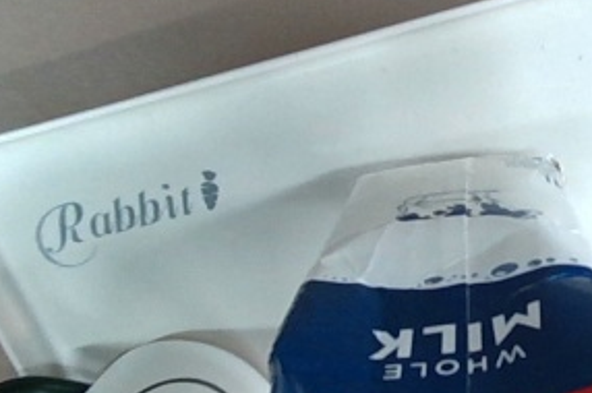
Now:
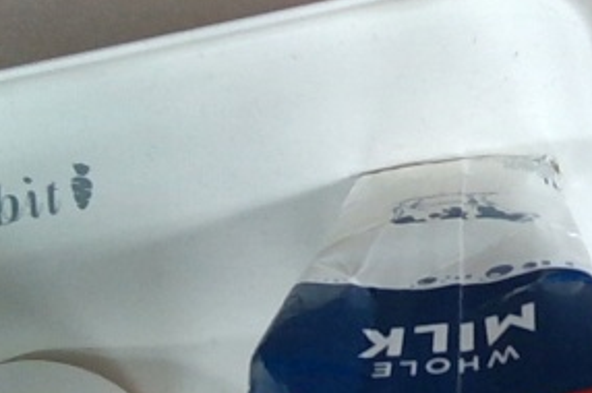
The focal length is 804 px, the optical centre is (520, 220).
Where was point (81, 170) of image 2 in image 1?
[209, 176]
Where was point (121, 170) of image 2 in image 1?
[242, 175]
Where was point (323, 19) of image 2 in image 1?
[408, 36]
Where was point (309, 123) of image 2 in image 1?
[399, 127]
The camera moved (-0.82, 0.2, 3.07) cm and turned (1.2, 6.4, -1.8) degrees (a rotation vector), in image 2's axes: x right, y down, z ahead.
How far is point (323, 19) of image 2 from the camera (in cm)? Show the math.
Match in image 1: (408, 36)
Lens distortion: small
Corrected for the turn = (408, 36) rotated by (-1.2, -6.4, 1.8) degrees = (321, 45)
Parallax in y = 45 − 19 = 26 px
Pixels from centre = 45 − 220 = -175 px
Depth = (focal length × move down − pixels from centre × move ahead) ÷ parallax = (804 × 0.2 − (-175) × 3.07) ÷ 26 = (160.8 − (-537.25)) ÷ 26 = 698.05 ÷ 26 = 26.8 cm
